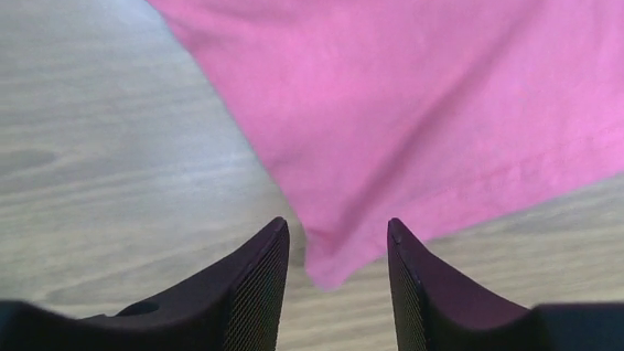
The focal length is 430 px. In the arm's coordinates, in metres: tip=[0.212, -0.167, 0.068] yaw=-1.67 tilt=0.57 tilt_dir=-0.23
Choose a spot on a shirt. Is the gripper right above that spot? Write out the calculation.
Shirt: pixel (330, 263)
Going straight down, the gripper lands at: (329, 176)
Offset right in the image ≈ -0.001 m
Offset up in the image ≈ -0.046 m
Image right, in the arm's axes = (cos(yaw), sin(yaw)) = (cos(-1.67), sin(-1.67)) = (-0.099, -0.995)
Image up, in the arm's axes = (-sin(yaw), cos(yaw)) = (0.995, -0.099)
Move = offset right · image right + offset up · image up = -0.001 · (-0.099, -0.995) + (-0.046) · (0.995, -0.099) = (-0.046, 0.006) m
Goal = tip + move = (0.212, -0.167) + (-0.046, 0.006) = (0.166, -0.161) m
Length of the move = √((-0.046)² + 0.006²) = 0.046 m
Lined up (within 0.02 m)? 0.046 ≥ 0.02, so no
